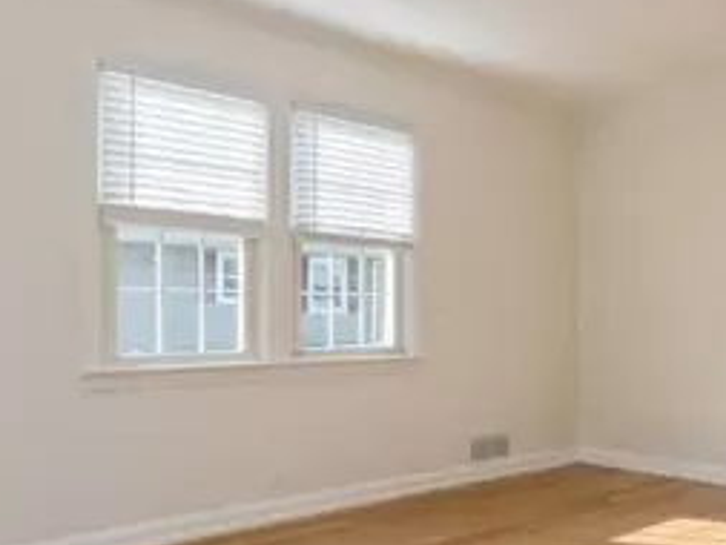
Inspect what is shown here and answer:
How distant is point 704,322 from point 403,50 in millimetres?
2472

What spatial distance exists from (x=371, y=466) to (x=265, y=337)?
1.01 m

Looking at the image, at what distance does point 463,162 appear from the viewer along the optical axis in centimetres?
579

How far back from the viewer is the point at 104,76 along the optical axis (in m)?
4.09

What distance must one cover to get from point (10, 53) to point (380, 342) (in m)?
2.51

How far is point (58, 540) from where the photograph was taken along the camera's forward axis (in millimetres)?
3823

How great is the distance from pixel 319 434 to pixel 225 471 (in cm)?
62

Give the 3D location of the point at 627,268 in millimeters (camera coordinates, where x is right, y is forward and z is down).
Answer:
(1711, 6296, -18)

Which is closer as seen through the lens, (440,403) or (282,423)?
(282,423)

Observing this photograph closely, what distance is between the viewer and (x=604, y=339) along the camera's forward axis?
6403 millimetres

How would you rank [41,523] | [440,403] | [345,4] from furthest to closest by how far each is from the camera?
1. [440,403]
2. [345,4]
3. [41,523]

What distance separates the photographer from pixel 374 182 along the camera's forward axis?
17.4 ft

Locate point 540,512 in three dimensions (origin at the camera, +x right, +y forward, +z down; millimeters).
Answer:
(914, 4942, 1237)

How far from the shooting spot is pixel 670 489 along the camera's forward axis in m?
5.58

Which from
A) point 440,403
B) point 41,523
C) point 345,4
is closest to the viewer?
point 41,523

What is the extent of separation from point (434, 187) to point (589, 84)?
125 centimetres

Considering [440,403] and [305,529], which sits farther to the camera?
[440,403]

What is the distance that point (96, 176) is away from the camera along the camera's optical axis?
4.02 m

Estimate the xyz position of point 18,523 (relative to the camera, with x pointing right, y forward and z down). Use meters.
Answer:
(-1.33, 3.71, 0.97)

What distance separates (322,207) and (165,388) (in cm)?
132

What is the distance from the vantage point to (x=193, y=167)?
4.42m

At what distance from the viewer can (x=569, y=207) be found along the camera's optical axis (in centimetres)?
654
